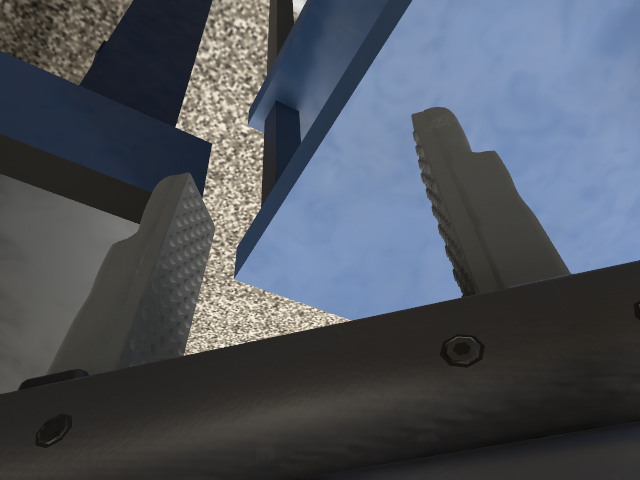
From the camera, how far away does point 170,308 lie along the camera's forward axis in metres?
0.122

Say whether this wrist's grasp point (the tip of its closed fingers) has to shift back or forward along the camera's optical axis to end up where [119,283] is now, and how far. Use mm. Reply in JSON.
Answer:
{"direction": "back", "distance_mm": 40}

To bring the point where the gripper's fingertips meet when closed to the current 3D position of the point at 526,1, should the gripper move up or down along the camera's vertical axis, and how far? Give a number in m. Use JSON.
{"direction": "up", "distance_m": 0.121}

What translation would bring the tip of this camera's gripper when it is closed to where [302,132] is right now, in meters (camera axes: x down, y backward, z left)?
(-0.110, -0.509, 0.017)

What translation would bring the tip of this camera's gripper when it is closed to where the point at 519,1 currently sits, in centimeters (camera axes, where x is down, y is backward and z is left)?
(-12.1, -16.9, -12.0)

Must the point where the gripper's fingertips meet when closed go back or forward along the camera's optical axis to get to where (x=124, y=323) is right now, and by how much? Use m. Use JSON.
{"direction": "back", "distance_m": 0.050}

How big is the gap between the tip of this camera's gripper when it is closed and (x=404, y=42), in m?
0.215

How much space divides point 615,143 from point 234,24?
39.72 inches

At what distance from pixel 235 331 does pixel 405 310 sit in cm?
186.2

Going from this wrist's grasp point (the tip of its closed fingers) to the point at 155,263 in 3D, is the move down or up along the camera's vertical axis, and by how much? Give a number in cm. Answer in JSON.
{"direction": "down", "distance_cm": 2.4}

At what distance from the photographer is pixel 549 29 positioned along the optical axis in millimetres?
336

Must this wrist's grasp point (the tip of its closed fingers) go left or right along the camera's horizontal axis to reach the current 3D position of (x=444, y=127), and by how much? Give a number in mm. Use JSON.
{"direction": "right", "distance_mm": 33}

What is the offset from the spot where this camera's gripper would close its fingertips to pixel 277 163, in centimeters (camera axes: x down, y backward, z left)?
(-5.5, -37.9, 3.7)

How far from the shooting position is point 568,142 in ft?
1.275

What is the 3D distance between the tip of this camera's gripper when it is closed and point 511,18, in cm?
24.0

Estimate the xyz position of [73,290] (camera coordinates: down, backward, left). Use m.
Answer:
(0.049, -0.536, 0.239)

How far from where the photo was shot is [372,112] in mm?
365

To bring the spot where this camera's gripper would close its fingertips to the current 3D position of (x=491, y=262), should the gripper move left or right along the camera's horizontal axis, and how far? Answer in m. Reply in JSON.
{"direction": "right", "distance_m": 0.031}

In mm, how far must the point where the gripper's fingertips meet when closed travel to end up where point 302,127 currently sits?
518
